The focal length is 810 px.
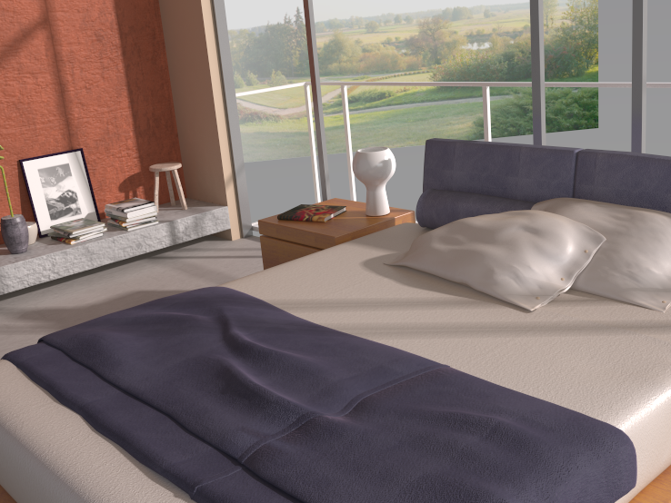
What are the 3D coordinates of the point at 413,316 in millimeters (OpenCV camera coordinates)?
(268, 224, 2783)

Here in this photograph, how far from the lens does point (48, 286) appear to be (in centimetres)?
542

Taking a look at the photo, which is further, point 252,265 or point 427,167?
point 252,265

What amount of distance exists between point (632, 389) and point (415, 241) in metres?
1.34

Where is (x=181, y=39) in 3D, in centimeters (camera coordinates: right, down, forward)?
(-114, -157, 592)

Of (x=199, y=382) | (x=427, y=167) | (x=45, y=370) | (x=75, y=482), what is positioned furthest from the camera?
(x=427, y=167)

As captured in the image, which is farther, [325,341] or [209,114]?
[209,114]

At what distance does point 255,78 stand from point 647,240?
20.3m

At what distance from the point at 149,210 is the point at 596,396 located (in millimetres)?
4113

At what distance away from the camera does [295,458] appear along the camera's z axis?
1.91 m

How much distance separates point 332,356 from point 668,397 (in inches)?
37.3

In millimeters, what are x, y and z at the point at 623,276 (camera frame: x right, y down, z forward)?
(989, 86, 2781)

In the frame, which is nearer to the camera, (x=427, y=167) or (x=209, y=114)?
(x=427, y=167)

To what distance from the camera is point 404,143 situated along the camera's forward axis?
75.5ft

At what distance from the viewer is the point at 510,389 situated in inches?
86.7

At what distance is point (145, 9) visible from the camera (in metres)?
5.97

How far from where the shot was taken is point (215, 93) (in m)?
5.80

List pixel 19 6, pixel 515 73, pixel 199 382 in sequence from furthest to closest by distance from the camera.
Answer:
pixel 515 73
pixel 19 6
pixel 199 382

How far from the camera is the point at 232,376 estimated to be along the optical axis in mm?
2308

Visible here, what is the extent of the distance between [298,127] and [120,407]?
68.4ft

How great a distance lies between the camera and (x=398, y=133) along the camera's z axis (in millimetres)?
22916

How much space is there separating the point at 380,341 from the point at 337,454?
73 cm

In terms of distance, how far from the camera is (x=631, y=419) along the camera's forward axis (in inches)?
80.5
